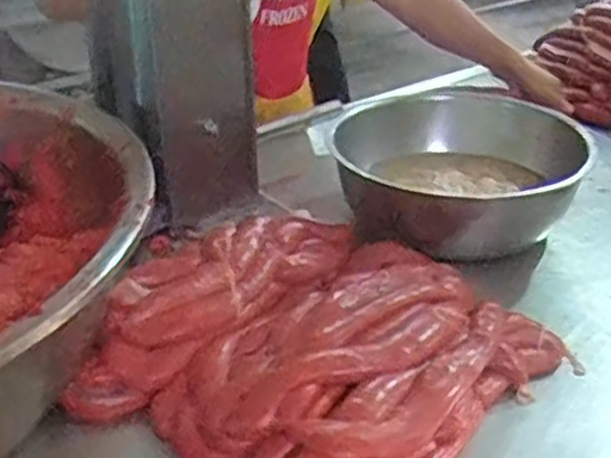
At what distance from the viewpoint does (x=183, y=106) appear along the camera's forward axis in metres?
0.956

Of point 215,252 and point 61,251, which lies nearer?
point 61,251

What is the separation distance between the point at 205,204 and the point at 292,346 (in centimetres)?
32.6

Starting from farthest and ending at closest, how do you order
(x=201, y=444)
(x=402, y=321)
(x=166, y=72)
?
(x=166, y=72) → (x=402, y=321) → (x=201, y=444)

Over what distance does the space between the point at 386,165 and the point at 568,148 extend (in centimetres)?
25.0

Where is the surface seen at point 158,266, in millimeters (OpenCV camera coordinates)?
(-152, 39, 837)

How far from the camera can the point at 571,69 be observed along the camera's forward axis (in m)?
1.438

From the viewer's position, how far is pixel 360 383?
2.297 ft

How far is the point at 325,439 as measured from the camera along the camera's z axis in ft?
2.142

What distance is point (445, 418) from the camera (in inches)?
27.95

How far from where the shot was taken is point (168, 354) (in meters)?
0.784

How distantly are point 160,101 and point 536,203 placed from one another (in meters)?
0.447

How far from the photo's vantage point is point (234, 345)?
0.799 meters

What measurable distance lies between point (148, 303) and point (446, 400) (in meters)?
0.303

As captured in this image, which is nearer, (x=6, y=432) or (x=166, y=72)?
(x=6, y=432)

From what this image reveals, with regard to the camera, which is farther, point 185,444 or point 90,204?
point 90,204

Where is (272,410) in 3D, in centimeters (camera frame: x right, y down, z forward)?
(-2.8, 15.4, 68.7)

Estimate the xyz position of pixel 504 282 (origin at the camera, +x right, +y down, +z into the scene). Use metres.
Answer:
(0.239, 0.064, 0.973)

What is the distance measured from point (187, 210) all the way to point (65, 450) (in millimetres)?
339

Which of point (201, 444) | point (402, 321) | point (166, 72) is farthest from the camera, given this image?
point (166, 72)

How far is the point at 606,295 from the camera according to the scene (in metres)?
0.934

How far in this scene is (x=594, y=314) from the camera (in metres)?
0.945

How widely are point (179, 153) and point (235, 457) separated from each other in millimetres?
425
